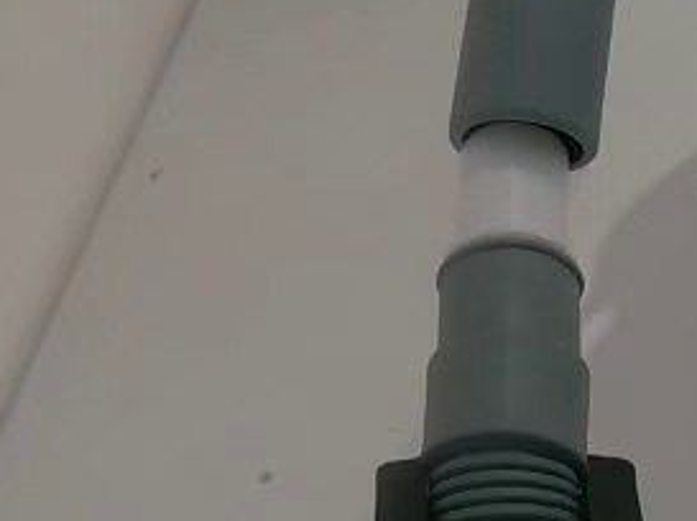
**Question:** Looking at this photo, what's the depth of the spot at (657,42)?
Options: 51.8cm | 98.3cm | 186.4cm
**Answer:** 51.8cm

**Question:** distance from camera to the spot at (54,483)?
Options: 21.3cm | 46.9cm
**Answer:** 46.9cm

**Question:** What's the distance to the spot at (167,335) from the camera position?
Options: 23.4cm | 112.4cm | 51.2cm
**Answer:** 51.2cm

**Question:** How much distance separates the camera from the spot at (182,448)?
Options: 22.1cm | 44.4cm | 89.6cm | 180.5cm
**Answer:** 44.4cm

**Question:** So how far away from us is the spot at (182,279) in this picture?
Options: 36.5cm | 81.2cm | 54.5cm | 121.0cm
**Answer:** 54.5cm

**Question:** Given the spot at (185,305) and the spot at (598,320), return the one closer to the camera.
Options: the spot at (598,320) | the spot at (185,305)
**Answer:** the spot at (598,320)

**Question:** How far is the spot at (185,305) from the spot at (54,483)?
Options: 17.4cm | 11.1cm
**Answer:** 11.1cm

